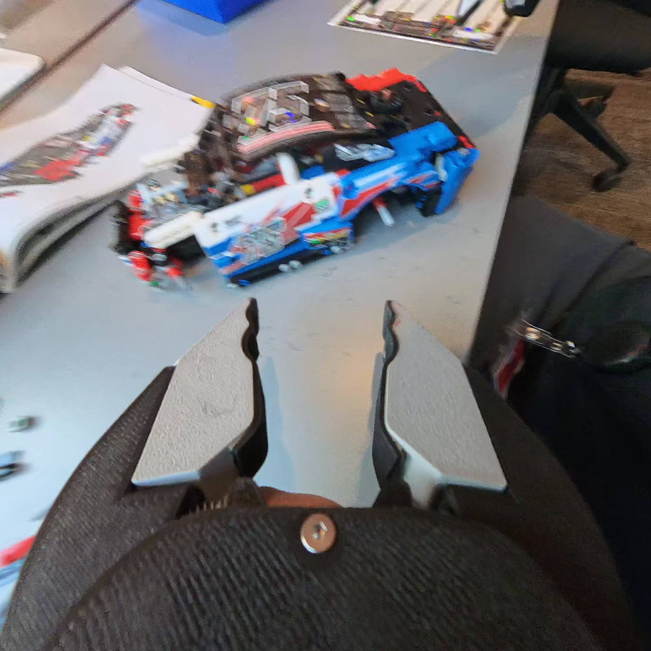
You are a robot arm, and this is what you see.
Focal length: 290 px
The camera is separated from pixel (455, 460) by 6.5 cm.
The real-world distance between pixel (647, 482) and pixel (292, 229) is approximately 24.0 cm.
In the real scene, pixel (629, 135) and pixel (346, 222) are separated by 161.0 cm, point to point.
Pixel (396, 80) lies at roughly 21.9 cm from the camera.
